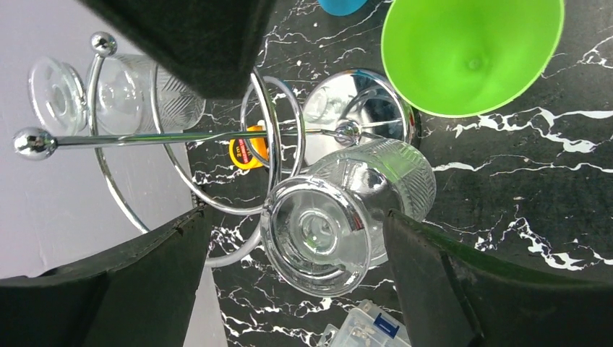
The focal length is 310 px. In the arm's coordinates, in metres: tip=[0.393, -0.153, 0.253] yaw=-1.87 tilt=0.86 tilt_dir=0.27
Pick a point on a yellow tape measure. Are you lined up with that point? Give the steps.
Yellow tape measure: pixel (246, 162)
Going straight down, the gripper lands at: (295, 213)
Error right in the picture ≈ -0.224 m
Error up in the picture ≈ -0.017 m, after correcting for the viewing angle (in raw pixels, the point is above the landing spot)
Picture right, in the arm's axes = (cos(yaw), sin(yaw)) = (cos(-1.87), sin(-1.87)) = (-0.295, -0.956)
Picture up, in the arm's axes = (-sin(yaw), cos(yaw)) = (0.956, -0.295)
Move = error right · picture right + error up · picture up = -0.224 · (-0.295, -0.956) + (-0.017) · (0.956, -0.295) = (0.050, 0.219) m
New position = tip + move = (0.393, -0.153) + (0.050, 0.219) = (0.443, 0.066) m
Distance to move = √(0.050² + 0.219²) = 0.225 m
Lined up (within 0.02 m)? 0.225 ≥ 0.02, so no
